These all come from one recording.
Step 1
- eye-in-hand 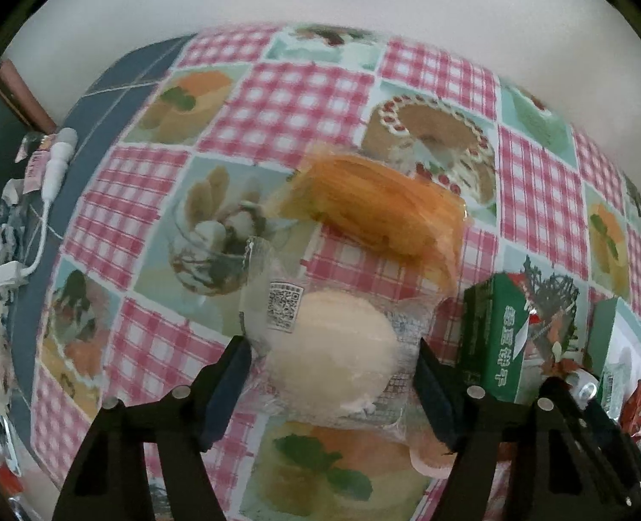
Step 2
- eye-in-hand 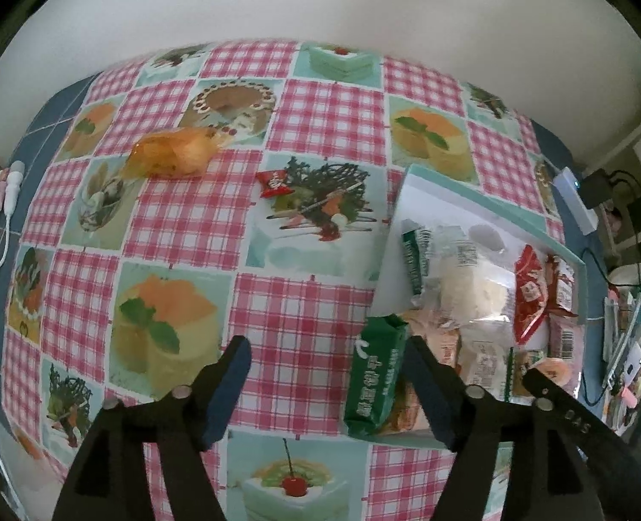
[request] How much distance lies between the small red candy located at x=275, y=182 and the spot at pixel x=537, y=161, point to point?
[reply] 0.396 metres
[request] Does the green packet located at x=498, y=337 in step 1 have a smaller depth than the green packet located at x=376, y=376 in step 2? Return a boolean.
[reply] true
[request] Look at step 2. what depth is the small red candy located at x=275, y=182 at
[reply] 0.208 metres
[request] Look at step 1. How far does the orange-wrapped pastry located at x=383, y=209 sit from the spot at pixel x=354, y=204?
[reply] 0.014 metres
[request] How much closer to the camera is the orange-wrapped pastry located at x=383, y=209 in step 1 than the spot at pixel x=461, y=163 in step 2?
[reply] 0.137 metres
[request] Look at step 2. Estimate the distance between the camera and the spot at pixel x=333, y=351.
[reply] 0.189 metres
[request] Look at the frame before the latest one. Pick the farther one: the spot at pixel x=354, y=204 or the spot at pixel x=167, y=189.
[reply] the spot at pixel x=167, y=189
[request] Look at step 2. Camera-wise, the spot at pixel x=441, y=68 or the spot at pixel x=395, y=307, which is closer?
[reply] the spot at pixel x=395, y=307
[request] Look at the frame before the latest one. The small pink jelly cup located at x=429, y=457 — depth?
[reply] 0.097 metres
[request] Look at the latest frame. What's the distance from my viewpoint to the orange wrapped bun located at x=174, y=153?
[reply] 0.187 metres
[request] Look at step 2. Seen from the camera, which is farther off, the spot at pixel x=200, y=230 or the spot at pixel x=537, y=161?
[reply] the spot at pixel x=537, y=161
